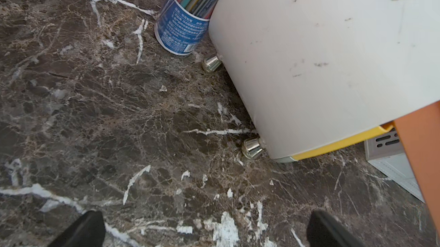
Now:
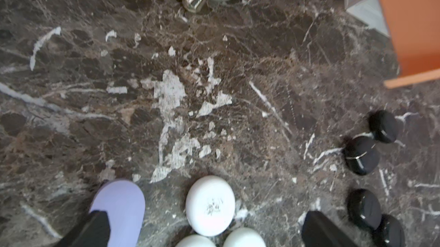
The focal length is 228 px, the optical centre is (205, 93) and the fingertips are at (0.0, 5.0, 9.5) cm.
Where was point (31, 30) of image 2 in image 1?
[129, 166]
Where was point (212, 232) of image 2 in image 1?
out of view
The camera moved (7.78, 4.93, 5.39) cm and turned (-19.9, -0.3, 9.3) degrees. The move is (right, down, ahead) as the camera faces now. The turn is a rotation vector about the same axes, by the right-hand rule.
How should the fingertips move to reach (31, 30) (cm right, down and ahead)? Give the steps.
Same point in image 1: (129, 166)
Lens distortion: small
With the camera's turn undone = (129, 166) rotated by (19.9, 0.3, -9.3) degrees = (140, 95)
Parallax in x = 140 − 31 = 109 px
Pixels from centre = 140 − 205 = -65 px
Depth = (focal length × move right − pixels from centre × move ahead) / parallax = (228 × 7.78 − (-65) × 5.39) / 109 = (1773.84 − (-350.35)) / 109 = 2124.19 / 109 = 19.5 cm
Right of the camera ≈ -15.0 cm
Down from the camera ≈ -5.1 cm
From the fingertips = (right, down, depth) − fingertips = (-15.0, -5.1, 19.5) − (0.0, 5.0, 9.5) = (-15.0, -10.1, 10.0) cm
Between the fingers? no
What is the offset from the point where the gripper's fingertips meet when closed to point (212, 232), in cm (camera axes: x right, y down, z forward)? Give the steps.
Same point in image 1: out of view, so can't triangulate
Estimated depth ≈ 20.8 cm
Right of the camera ≈ 0.7 cm
Down from the camera ≈ 11.9 cm
From the fingertips = (right, down, depth) − fingertips = (0.7, 11.9, 20.8) − (0.0, 5.0, 9.5) = (0.7, 6.9, 11.3) cm
Between the fingers? no
